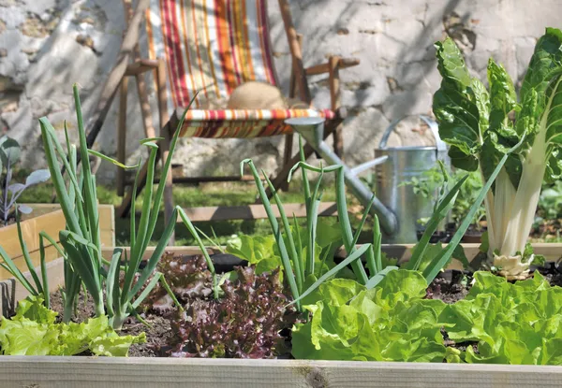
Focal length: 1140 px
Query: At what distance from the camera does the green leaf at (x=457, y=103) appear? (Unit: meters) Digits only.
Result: 2.112
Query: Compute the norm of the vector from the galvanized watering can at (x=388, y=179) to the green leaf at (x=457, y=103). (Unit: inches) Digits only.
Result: 45.0
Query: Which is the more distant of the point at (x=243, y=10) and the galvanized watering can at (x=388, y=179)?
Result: point at (x=243, y=10)
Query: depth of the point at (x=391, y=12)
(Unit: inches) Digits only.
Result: 175.1
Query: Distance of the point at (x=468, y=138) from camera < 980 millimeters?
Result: nope
